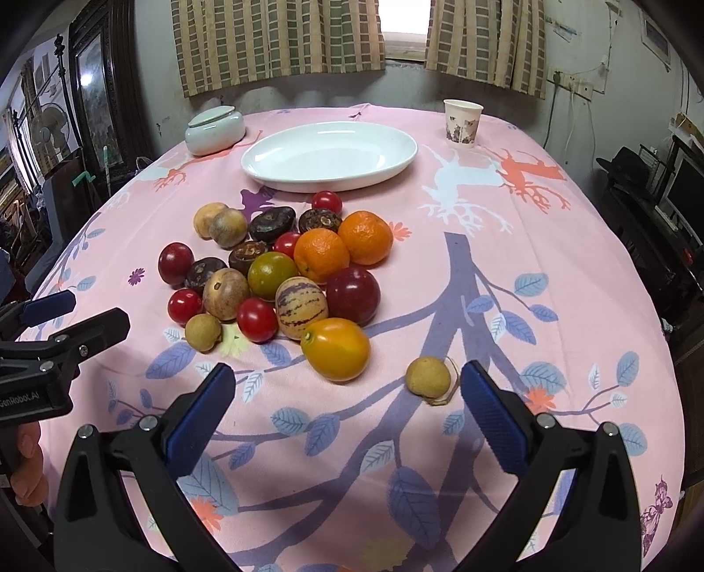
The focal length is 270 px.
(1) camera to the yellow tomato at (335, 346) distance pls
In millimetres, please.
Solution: It's 150 mm away.
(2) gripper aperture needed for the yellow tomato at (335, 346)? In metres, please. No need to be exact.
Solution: 0.04 m
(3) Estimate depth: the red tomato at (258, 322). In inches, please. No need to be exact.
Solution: Around 7 in.
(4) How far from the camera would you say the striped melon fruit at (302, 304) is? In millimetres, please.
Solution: I'd estimate 167 mm.
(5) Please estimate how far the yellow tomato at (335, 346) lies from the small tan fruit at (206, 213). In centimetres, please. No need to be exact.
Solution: Somewhere around 22 cm.
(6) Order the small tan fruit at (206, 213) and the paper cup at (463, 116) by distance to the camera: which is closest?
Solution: Going with the small tan fruit.
